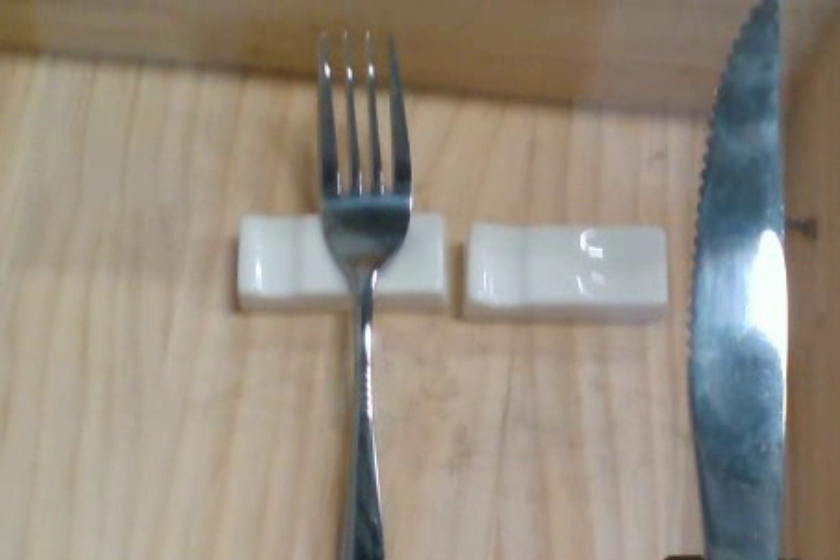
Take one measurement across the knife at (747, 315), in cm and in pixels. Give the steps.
Real size ≈ 1.4 cm
Opposite edges: (691, 314), (786, 316)
Size in pixels = √((786 - 691)² + (316 - 314)²) = 95 px
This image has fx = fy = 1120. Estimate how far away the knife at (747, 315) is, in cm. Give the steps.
Distance = focal length · real size / size in pixels = 1120 · 1.4 / 95 = 16.5 cm
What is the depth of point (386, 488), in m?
0.402
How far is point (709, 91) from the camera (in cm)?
43.2
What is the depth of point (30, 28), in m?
0.430
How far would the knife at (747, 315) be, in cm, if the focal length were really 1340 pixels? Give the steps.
Distance = focal length · real size / size in pixels = 1340 · 1.4 / 95 = 19.7 cm
